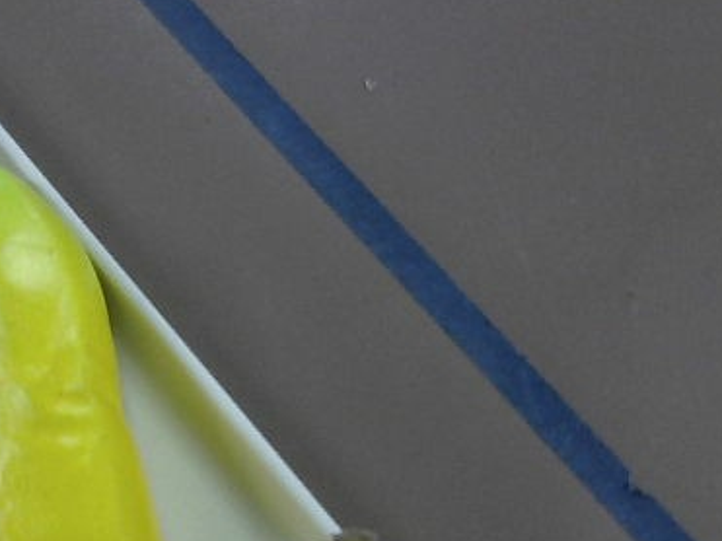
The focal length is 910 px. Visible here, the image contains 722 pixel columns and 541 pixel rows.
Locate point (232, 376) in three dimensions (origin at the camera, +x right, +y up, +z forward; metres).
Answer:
(-0.028, -0.023, 0.198)

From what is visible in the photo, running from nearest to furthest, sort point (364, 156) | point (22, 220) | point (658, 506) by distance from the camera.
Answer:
1. point (22, 220)
2. point (658, 506)
3. point (364, 156)

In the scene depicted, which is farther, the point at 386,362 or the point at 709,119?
the point at 709,119

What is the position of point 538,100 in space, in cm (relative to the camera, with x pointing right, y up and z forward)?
(4.3, 4.1, 22.9)

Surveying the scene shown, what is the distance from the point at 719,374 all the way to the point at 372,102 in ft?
0.333

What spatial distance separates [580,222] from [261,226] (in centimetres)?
7.5

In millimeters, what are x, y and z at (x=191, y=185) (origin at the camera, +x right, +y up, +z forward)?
(-40, 20, 212)

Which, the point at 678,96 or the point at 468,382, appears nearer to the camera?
the point at 468,382

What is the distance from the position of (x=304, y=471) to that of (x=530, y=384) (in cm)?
5.4

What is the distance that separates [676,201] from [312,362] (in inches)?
3.74

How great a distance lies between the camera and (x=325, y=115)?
0.222m

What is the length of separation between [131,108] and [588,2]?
0.385 feet

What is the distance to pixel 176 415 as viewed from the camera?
0.190m

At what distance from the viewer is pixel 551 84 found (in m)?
0.231

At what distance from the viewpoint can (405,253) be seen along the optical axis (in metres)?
0.212

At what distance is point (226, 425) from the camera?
18.5 cm

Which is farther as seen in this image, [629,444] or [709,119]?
[709,119]

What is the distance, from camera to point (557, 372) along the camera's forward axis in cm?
20.5

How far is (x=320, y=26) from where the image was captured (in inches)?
9.07

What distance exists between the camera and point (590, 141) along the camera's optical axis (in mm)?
226

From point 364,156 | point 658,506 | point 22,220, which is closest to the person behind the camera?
point 22,220

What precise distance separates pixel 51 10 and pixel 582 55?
0.432ft

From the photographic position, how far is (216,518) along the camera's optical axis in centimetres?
18.5
